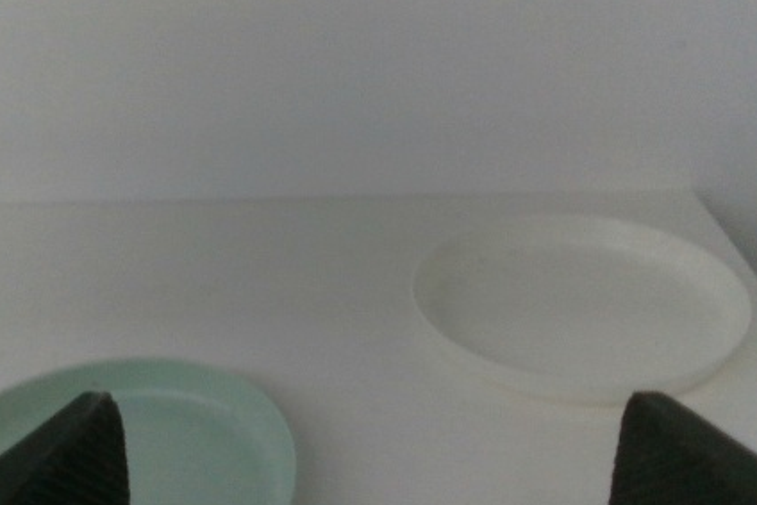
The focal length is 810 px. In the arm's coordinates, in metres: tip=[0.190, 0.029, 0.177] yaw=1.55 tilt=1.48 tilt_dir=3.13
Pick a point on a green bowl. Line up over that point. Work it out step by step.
Green bowl: pixel (195, 464)
Where the gripper would land: below the image
Error right in the image ≈ -0.075 m
Error up in the image ≈ 0.206 m
Image right, in the arm's axes = (cos(yaw), sin(yaw)) = (cos(1.55), sin(1.55)) = (0.021, 1.000)
Image up, in the arm's axes = (-sin(yaw), cos(yaw)) = (-1.000, 0.021)
Move = error right × image right + error up × image up = -0.075 × (0.021, 1.000) + 0.206 × (-1.000, 0.021) = (-0.208, -0.071) m
New position = tip + move = (0.190, 0.029) + (-0.208, -0.071) = (-0.018, -0.042) m
Length of the move = √((-0.208)² + (-0.071)²) = 0.220 m
Lined up before moving (within 0.02 m)? 0.220 ≥ 0.02, so no
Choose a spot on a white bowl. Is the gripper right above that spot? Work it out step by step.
White bowl: pixel (581, 304)
Where the gripper would land: below the image
Error right in the image ≈ 0.142 m
Error up in the image ≈ 0.338 m
Image right, in the arm's axes = (cos(yaw), sin(yaw)) = (cos(1.55), sin(1.55)) = (0.021, 1.000)
Image up, in the arm's axes = (-sin(yaw), cos(yaw)) = (-1.000, 0.021)
Move = error right × image right + error up × image up = 0.142 × (0.021, 1.000) + 0.338 × (-1.000, 0.021) = (-0.335, 0.149) m
New position = tip + move = (0.190, 0.029) + (-0.335, 0.149) = (-0.145, 0.178) m
Length of the move = √((-0.335)² + 0.149²) = 0.367 m
Lined up (within 0.02 m)? 0.367 ≥ 0.02, so no
